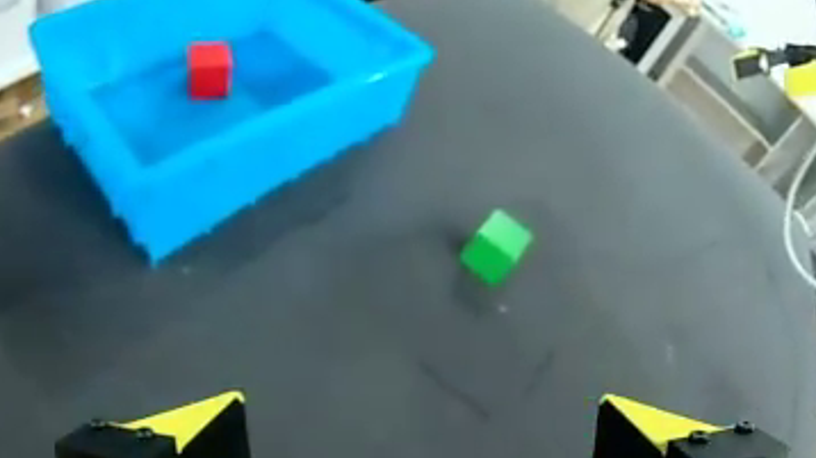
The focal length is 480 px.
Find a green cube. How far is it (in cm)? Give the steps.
Pixel: (493, 244)
Edges: (474, 274), (520, 221)
Size in pixels = sqrt((520 - 474)^2 + (274 - 221)^2) = 70 px
Real size: about 4.5 cm
Depth = focal length * real size / size in pixels = 480 * 4.5 / 70 = 30.9 cm
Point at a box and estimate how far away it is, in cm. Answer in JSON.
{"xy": [245, 156], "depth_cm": 23.1}
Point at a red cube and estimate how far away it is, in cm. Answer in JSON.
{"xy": [208, 71], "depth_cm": 29.2}
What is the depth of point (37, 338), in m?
0.173
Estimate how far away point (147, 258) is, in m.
0.226
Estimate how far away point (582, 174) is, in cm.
43.5
